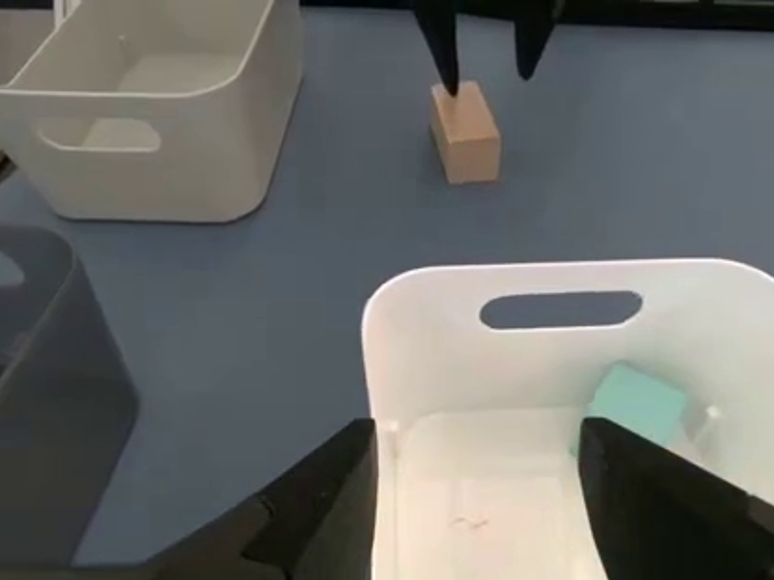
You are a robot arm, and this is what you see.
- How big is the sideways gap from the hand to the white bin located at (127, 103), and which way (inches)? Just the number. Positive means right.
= -5.5
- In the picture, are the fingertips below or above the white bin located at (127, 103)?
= below
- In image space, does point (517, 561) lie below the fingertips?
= yes
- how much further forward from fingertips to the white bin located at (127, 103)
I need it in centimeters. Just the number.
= 19.0
